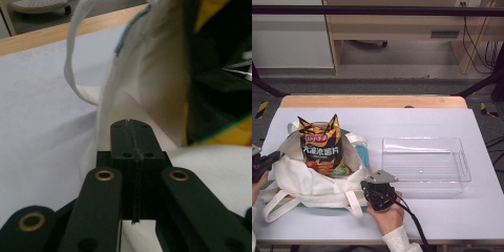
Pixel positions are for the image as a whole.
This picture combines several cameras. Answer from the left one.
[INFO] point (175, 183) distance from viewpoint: 0.07 meters
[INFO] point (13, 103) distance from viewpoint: 0.27 meters
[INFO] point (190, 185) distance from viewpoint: 0.07 meters
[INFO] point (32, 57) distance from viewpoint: 0.33 meters
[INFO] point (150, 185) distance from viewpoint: 0.08 meters
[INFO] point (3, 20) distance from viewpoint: 1.19 meters
